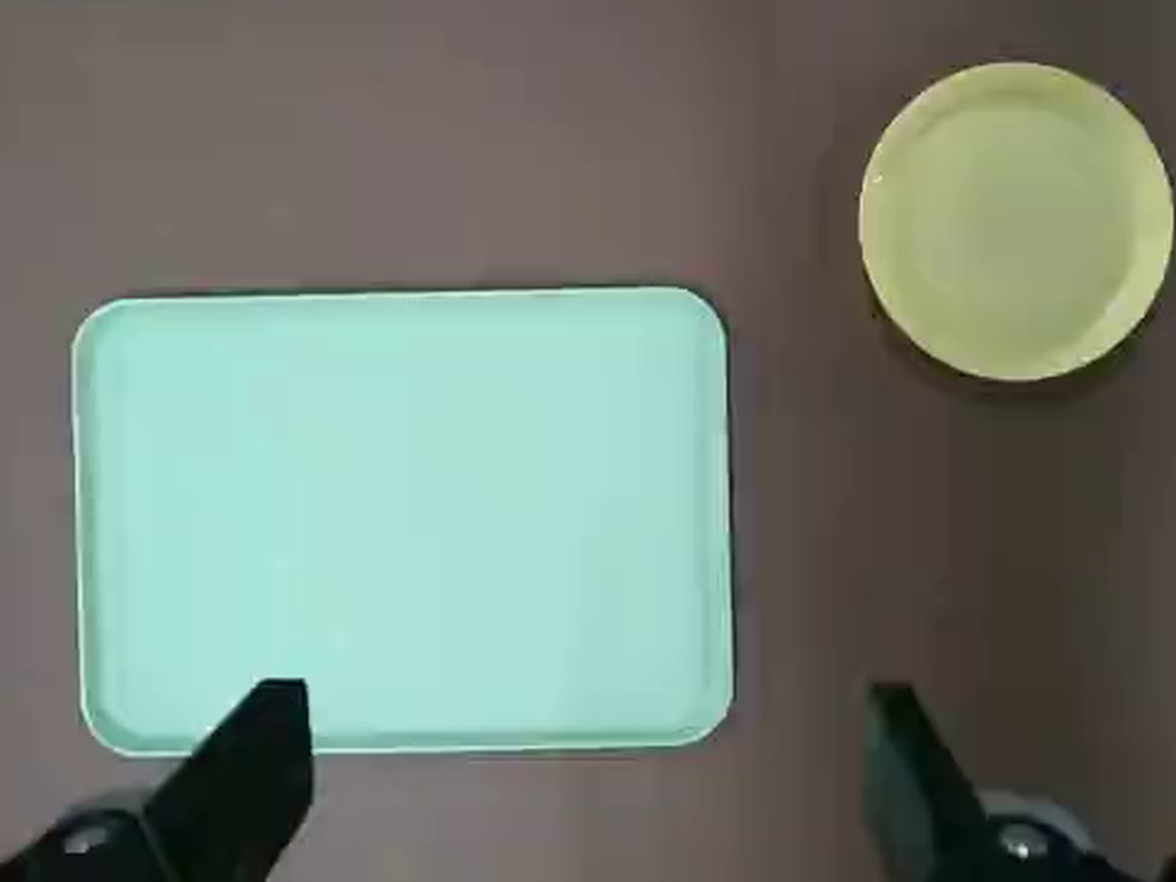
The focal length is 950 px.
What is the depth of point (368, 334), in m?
0.56
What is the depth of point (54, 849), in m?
0.10
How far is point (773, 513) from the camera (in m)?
0.56
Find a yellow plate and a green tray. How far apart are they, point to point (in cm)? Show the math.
Yellow plate: pixel (1014, 193), depth ≈ 56.2 cm
Green tray: pixel (441, 509), depth ≈ 55.5 cm
Offset in the image plane ≈ 38.9 cm
Depth offset = 56.2 - 55.5 = 0.7 cm
Total distance = sqrt(offset in the image plane^2 + depth offset^2) = sqrt(38.9^2 + 0.7^2) = 38.9 cm
